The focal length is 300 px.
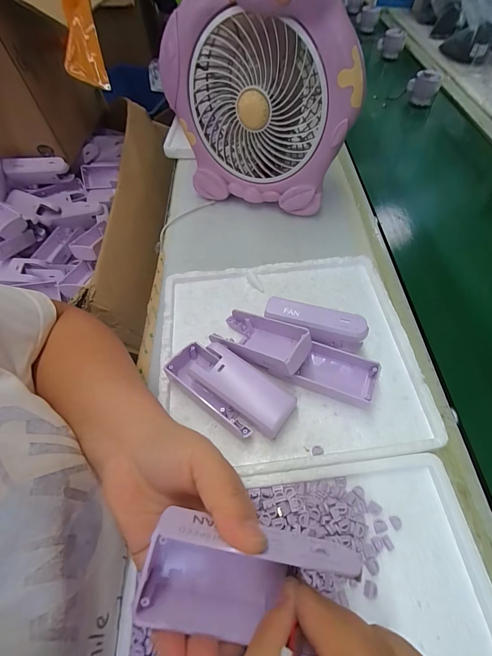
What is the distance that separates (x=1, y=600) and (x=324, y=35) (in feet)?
1.80

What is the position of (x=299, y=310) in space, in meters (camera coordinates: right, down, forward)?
(0.060, -0.016, 0.318)

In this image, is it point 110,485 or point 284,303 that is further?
point 284,303

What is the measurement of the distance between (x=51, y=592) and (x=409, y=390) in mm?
316

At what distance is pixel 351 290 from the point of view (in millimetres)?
384

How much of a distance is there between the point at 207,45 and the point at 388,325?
0.41m

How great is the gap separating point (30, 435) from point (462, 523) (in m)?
0.33

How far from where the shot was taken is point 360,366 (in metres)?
0.31

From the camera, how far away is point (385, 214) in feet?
6.63

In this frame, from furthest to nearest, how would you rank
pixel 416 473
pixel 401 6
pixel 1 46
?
pixel 401 6 → pixel 1 46 → pixel 416 473

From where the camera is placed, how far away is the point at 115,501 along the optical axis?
0.18 m

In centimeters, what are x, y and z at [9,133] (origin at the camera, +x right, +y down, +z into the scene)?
(-40.9, -33.8, 58.1)

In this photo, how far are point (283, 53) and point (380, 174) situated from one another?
1.57m

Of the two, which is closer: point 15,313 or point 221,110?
point 15,313

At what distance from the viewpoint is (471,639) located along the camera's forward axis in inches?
7.76

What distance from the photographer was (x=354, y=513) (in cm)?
24.5

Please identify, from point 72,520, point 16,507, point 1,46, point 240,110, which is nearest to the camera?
point 16,507

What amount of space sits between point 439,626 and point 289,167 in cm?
52.2

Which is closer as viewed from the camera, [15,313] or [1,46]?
[15,313]

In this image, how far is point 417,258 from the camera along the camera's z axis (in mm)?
2137

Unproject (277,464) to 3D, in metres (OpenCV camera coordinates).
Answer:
(0.032, 0.124, 0.269)

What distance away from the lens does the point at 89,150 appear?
2.236 feet

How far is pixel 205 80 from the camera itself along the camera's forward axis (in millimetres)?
428
